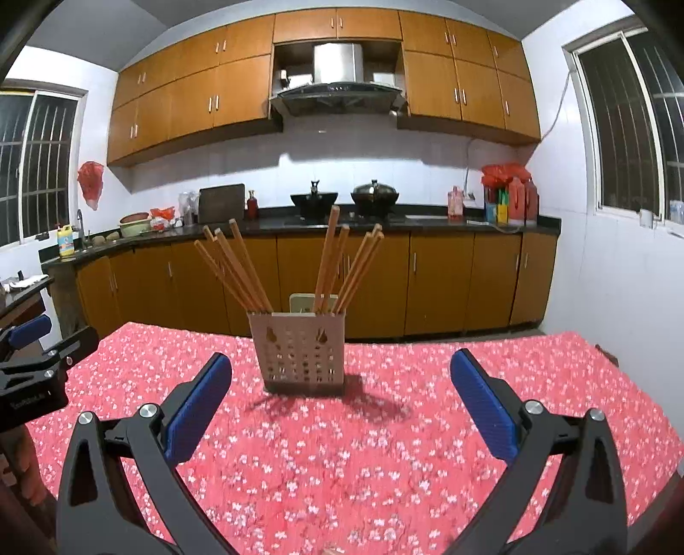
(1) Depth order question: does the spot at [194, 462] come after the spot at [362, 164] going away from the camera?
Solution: No
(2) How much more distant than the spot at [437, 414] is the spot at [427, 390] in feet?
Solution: Estimated 0.2 feet.
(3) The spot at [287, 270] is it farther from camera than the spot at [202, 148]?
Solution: No
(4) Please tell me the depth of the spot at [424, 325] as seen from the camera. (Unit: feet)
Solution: Around 5.3 feet.
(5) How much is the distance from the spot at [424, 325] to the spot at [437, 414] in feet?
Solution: ~4.5 feet
